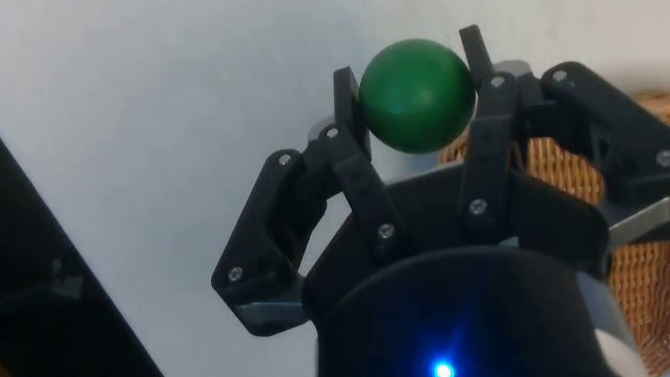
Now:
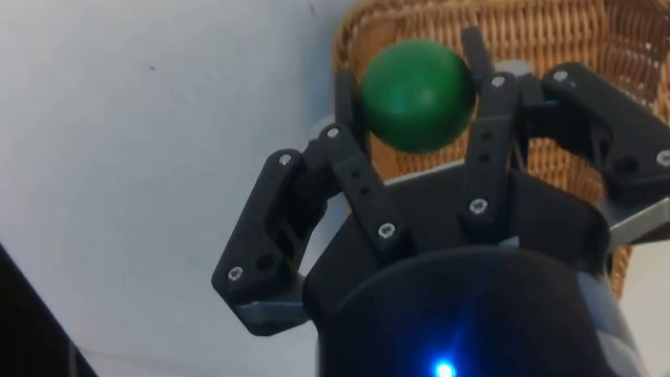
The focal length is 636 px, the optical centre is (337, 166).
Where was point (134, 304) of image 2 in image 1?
out of view
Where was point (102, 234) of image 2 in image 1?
[219, 321]
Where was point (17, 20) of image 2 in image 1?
[159, 147]
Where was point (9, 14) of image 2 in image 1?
[153, 143]
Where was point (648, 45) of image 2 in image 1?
out of view
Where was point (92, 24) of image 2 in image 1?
[222, 149]
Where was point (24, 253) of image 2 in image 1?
[150, 338]
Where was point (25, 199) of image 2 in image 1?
[155, 292]
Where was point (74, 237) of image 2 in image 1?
[194, 324]
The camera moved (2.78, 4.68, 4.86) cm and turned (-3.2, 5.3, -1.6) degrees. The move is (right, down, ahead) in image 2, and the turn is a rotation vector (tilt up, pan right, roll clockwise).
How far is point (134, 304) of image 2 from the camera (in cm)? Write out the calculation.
In image 1: out of view, so can't triangulate
Estimated depth ≈ 56.3 cm
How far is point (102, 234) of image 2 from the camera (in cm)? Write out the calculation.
In image 1: (219, 321)
Lens distortion: small
Corrected for the turn = (219, 321) rotated by (3.2, -5.3, 1.6) degrees = (155, 283)
Parallax in x = 155 − 102 = 53 px
Pixels from centre = 155 − 337 = -182 px
Depth = (focal length × move right − pixels from centre × move ahead) ÷ parallax = (636 × 2.78 − (-182) × 4.86) ÷ 53 = (1768.08 − (-884.52)) ÷ 53 = 2652.6 ÷ 53 = 50.0 cm
